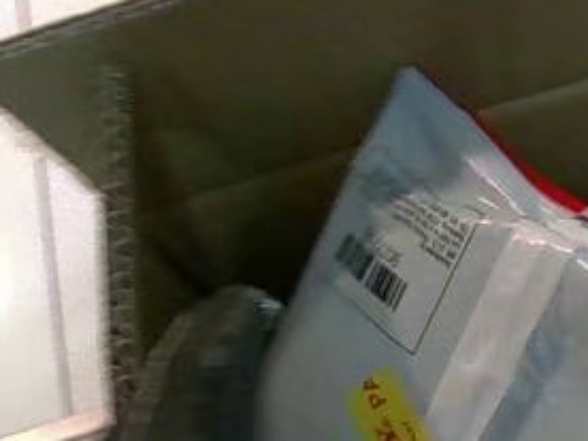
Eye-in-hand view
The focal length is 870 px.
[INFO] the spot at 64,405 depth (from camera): 0.567 meters.
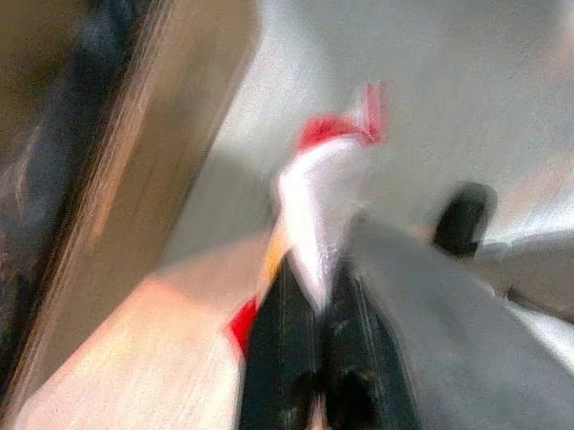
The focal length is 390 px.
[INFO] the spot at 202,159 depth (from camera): 0.573 meters.
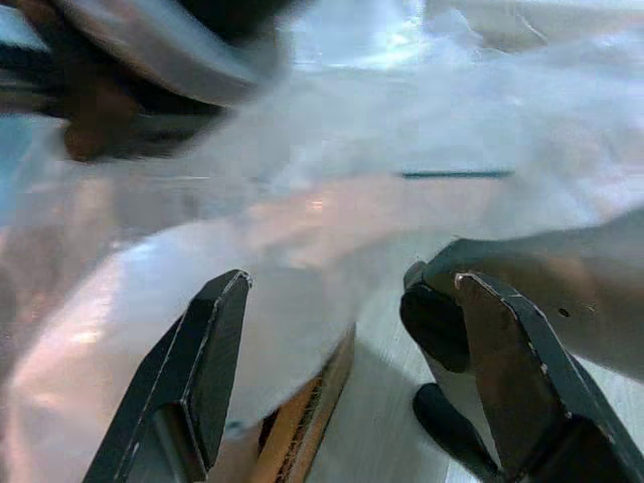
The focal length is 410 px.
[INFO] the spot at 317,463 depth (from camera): 0.576 meters.
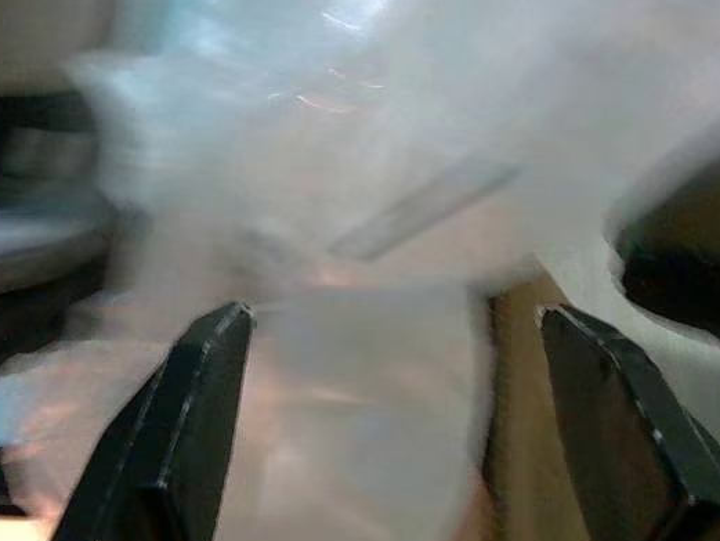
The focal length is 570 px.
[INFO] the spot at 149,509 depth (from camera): 0.068 meters.
